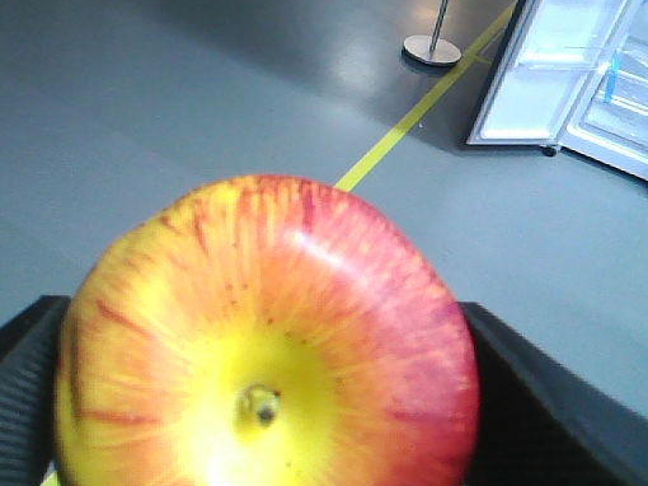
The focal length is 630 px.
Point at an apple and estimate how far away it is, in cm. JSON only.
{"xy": [266, 354], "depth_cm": 10.0}
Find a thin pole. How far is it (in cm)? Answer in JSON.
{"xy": [437, 28], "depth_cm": 282.2}
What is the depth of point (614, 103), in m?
2.29
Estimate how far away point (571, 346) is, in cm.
165.7
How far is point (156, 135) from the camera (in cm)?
216.6
